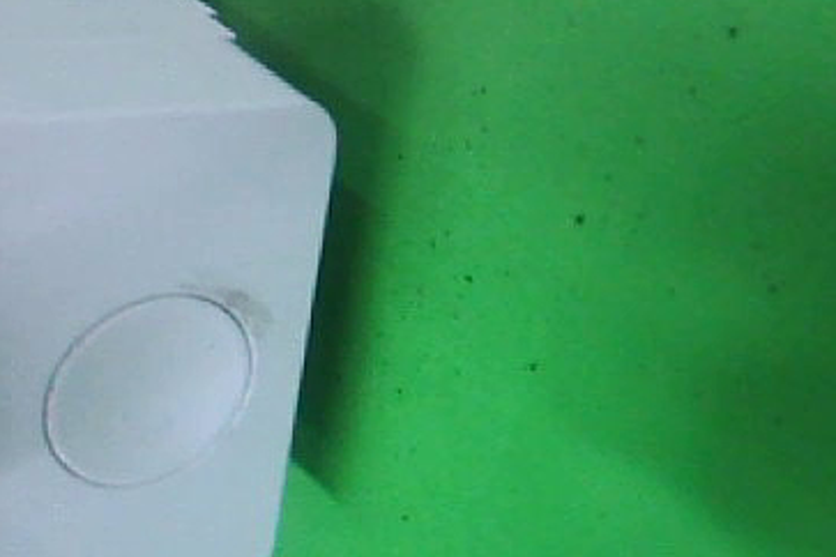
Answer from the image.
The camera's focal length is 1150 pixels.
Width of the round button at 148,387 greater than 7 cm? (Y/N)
N.
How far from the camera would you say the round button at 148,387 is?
Around 0.176 m.
